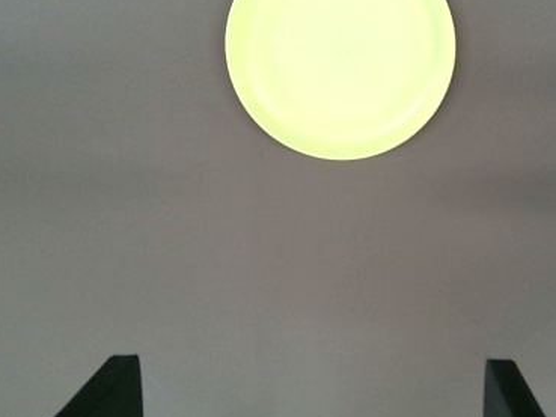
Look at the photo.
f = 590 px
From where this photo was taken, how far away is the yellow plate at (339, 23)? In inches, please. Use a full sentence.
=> The estimated depth of the yellow plate at (339, 23) from the camera is 18.7 inches.
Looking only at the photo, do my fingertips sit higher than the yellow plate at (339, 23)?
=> No.
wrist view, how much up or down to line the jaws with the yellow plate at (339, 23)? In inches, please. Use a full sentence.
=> To bring the jaws onto the yellow plate at (339, 23) vertically in the wrist view, the gripper should travel 5.3 inches up.
